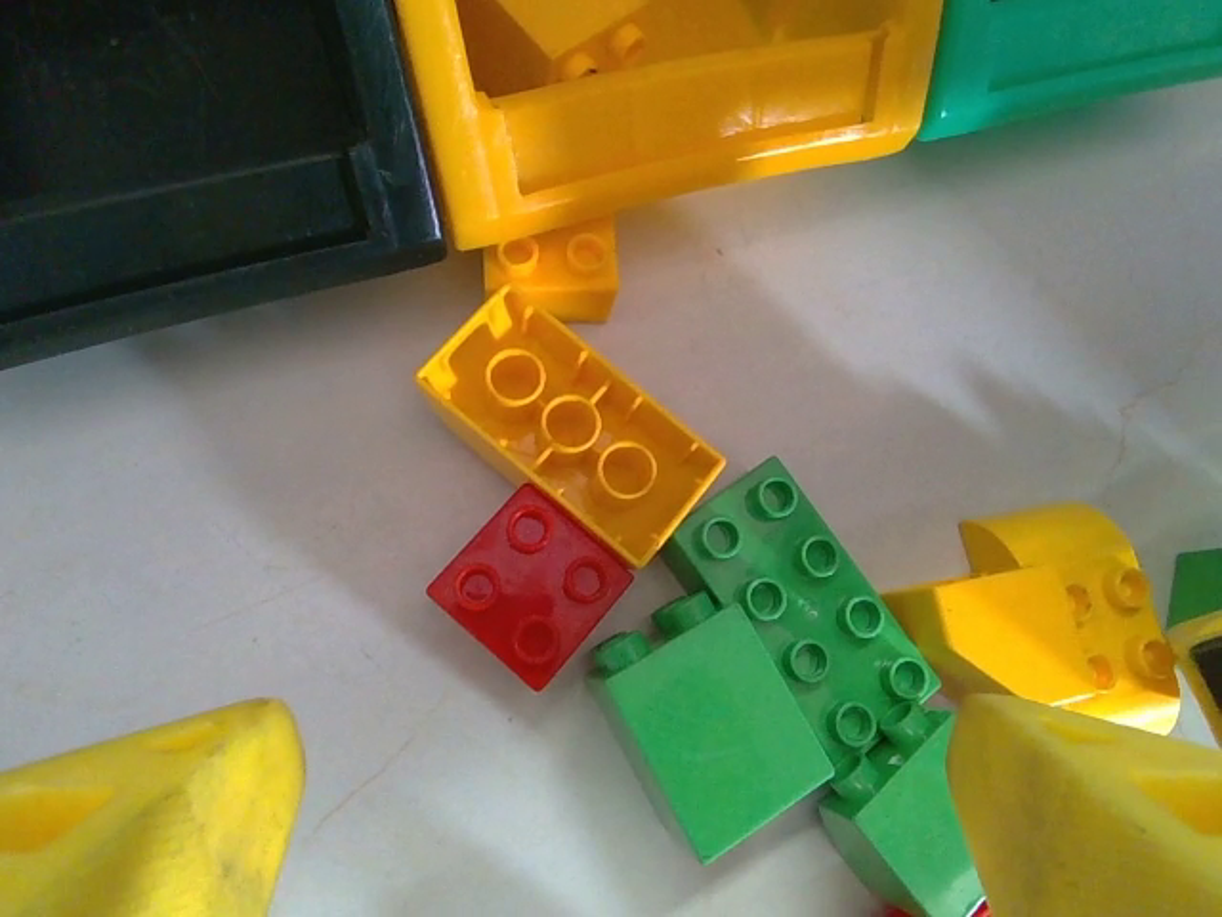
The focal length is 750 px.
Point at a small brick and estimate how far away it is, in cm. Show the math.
Pixel: (558, 264)
Opposite edges: (484, 276), (620, 269)
Apparent span = sqrt((620 - 484)^2 + (276 - 269)^2) = 136 px
Real span ≈ 3.2 cm
Distance from the camera = focal length * real span / apparent span = 750 * 3.2 / 136 = 17.6 cm
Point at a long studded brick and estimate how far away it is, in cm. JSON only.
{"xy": [821, 612], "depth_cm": 16.6}
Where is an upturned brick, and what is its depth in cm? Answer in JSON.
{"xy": [575, 426], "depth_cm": 16.7}
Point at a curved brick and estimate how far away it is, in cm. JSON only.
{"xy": [1041, 616], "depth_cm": 16.1}
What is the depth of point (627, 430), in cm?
16.9
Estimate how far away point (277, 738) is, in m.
0.089
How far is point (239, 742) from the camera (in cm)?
8.1
